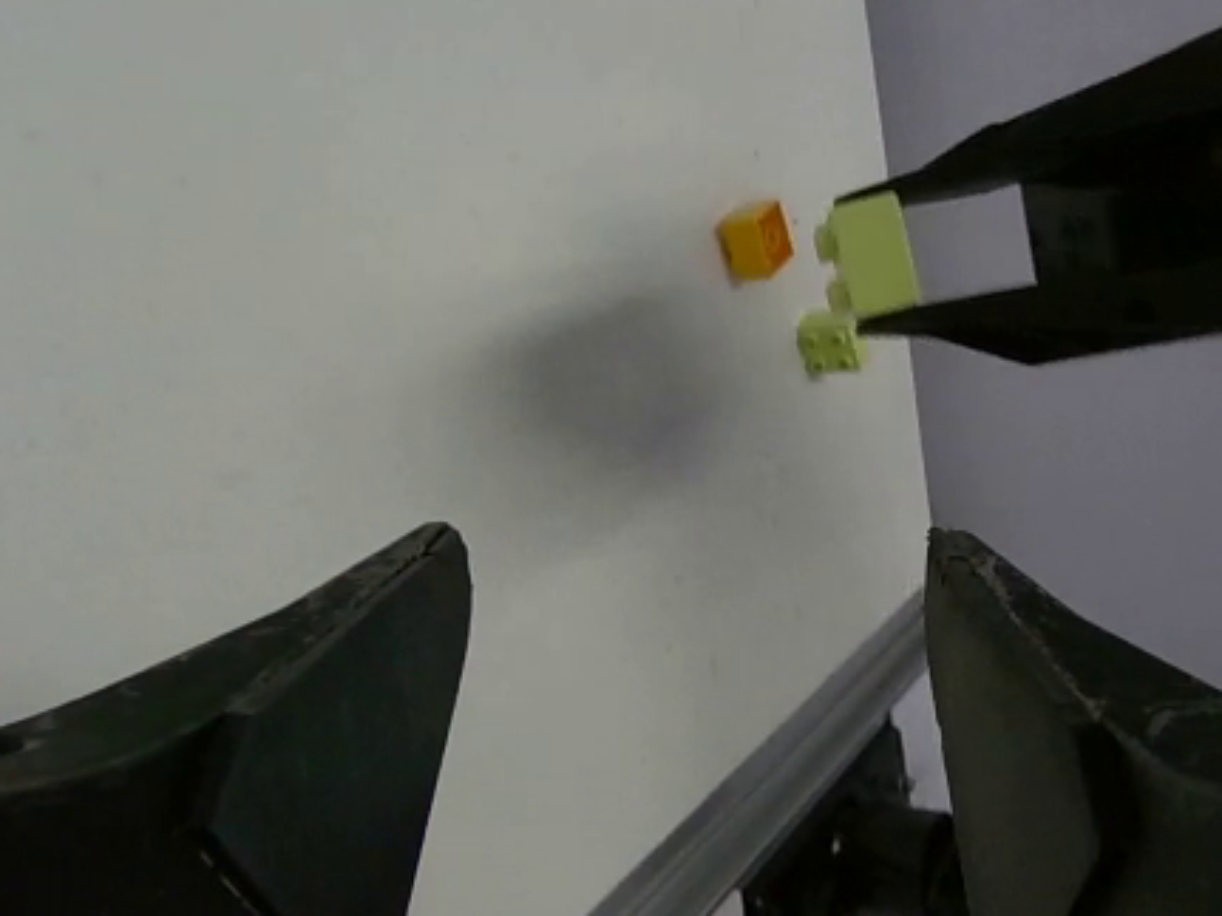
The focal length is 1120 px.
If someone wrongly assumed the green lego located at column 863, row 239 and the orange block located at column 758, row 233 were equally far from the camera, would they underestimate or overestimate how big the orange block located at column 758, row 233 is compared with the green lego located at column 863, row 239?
Underestimate
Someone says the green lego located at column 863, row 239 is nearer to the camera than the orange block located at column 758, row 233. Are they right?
Yes
